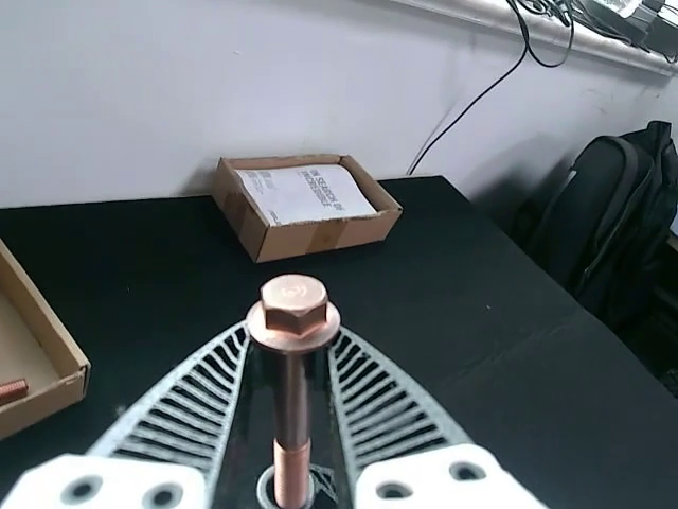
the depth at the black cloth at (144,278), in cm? 41.5 cm
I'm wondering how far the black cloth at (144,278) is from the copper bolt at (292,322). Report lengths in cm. 33.8 cm
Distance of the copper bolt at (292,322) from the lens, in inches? 4.4 in
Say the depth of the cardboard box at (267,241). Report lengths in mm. 456 mm
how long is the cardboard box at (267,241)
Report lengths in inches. 8.0 in
